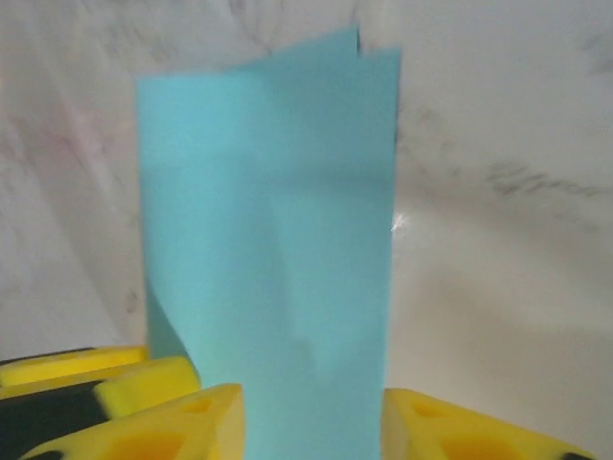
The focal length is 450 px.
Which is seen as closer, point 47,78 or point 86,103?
point 86,103

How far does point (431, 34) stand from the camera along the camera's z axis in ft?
0.34

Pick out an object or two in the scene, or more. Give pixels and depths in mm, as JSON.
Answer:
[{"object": "paper", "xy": [267, 235], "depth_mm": 142}]

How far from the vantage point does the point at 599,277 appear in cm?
8.4

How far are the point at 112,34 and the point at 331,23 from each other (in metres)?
0.12

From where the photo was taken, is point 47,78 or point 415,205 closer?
point 415,205

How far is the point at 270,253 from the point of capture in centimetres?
14.2

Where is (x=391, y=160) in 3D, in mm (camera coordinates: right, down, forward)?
(21, -17, 111)

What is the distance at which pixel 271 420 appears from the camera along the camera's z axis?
0.15 metres

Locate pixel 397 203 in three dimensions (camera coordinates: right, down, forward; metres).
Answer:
(0.023, -0.007, 0.111)

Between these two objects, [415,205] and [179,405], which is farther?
[415,205]

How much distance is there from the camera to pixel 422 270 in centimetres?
10.8

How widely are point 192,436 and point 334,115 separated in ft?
0.28

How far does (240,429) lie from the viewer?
0.09 m

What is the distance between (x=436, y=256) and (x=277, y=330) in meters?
0.06

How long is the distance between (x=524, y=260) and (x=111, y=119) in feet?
0.59

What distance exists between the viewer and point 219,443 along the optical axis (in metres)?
0.08

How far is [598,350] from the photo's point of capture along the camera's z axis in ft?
0.28
